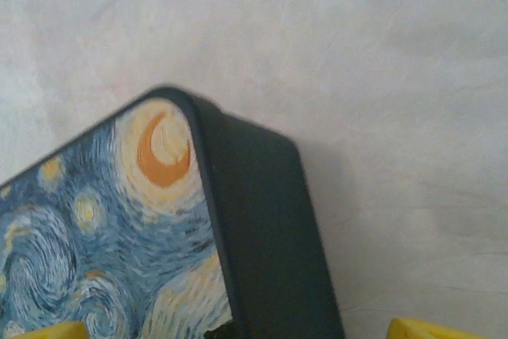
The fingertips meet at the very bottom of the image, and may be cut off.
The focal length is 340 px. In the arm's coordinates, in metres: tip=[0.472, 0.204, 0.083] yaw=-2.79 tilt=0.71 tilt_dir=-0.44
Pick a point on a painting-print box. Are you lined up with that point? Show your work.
Painting-print box: pixel (162, 230)
Going straight down, the gripper lands at: (236, 338)
Error right in the image ~ -0.017 m
Error up in the image ~ 0.030 m
Image right, in the arm's axes = (cos(yaw), sin(yaw)) = (cos(-2.79), sin(-2.79)) = (-0.939, -0.344)
Image up, in the arm's axes = (-sin(yaw), cos(yaw)) = (0.344, -0.939)
Move = error right * image right + error up * image up = -0.017 * (-0.939, -0.344) + 0.030 * (0.344, -0.939) = (0.026, -0.022) m
Target = tip + move = (0.472, 0.204) + (0.026, -0.022) = (0.498, 0.182) m
Distance to move = sqrt(0.026**2 + (-0.022)**2) = 0.034 m
Lined up (within 0.02 m)? 0.034 >= 0.02, so no
